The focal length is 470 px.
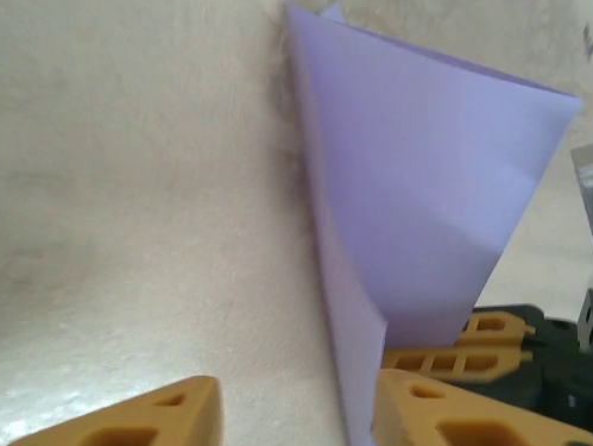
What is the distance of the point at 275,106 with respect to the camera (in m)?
0.15

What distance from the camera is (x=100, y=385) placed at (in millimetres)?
120

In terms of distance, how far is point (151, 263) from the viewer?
125 mm

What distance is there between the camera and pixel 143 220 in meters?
0.12

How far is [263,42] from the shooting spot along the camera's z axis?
141 millimetres

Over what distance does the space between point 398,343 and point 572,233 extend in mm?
280

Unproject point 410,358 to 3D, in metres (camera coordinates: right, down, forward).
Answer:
(0.040, 0.048, 0.164)

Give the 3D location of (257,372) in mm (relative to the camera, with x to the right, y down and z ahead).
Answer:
(-13, 51, 158)

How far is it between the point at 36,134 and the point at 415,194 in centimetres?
10.0

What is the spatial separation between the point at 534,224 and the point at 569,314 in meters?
0.14

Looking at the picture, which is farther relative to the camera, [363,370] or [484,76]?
[363,370]

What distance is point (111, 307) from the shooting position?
0.390 feet

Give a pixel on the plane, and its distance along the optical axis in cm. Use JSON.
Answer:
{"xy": [426, 167], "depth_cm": 13.2}

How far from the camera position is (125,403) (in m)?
0.08

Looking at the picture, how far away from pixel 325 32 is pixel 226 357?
0.341ft

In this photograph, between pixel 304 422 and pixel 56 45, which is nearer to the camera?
pixel 56 45

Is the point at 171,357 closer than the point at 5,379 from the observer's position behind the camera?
No

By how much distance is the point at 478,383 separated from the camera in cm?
13.9
